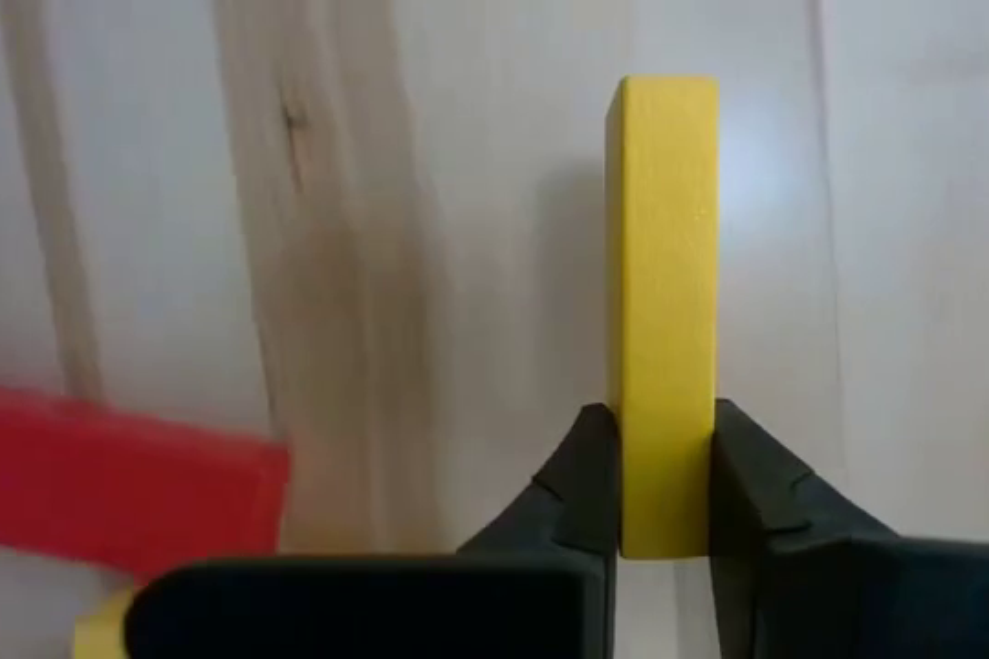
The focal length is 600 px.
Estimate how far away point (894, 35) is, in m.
0.134
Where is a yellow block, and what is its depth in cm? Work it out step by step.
Position in the image: (660, 125)
Edges: (662, 77), (662, 557)
Span in the image = 557 - 77 = 480 px
Real span ~ 7.1 cm
Distance from the camera = focal length * real span / span in the image = 600 * 7.1 / 480 = 8.9 cm
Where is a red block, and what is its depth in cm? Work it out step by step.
Position in the image: (130, 493)
Edges: (111, 566), (141, 417)
Span in the image = sqrt((141 - 111)**2 + (566 - 417)**2) = 152 px
Real span ~ 3.1 cm
Distance from the camera = focal length * real span / span in the image = 600 * 3.1 / 152 = 12.2 cm
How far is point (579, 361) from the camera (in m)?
0.137
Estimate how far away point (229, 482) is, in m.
0.122
